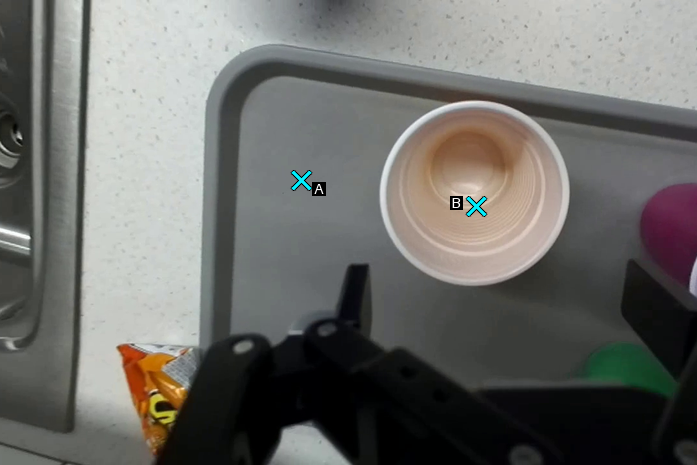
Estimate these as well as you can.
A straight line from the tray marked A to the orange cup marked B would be 136 mm long.
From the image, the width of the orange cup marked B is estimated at 92 mm.
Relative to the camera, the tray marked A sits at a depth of 363 mm.
